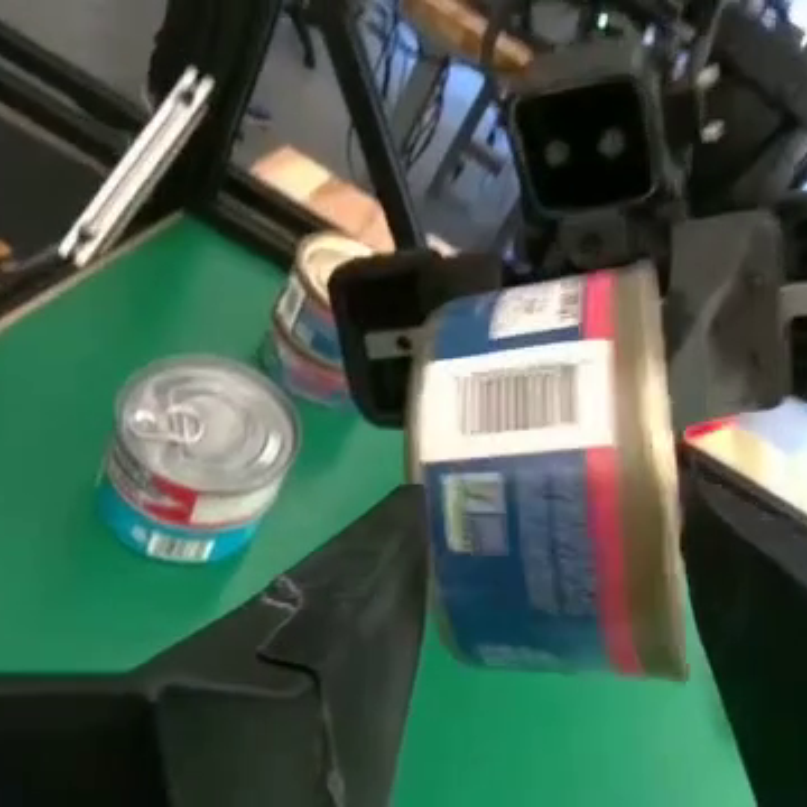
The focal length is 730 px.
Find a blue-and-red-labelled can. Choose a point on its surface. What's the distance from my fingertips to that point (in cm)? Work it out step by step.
Where the fingertips would meet: at (573, 523), depth ~ 10.9 cm
Blue-and-red-labelled can: at (539, 422), depth ~ 11.9 cm
Ahead = object depth - fingertip depth = 11.9 - 10.9 = 1.0 cm
Right of the fingertips ~ -0.5 cm
Down from the fingertips ~ -1.5 cm
Straight-line distance = sqrt(ahead**2 + right**2 + down**2) = sqrt(1.0**2 + (-0.5)**2 + (-1.5)**2) = 1.9 cm
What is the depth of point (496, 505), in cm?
12.1
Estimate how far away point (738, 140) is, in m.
0.27
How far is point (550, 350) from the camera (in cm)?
12.4
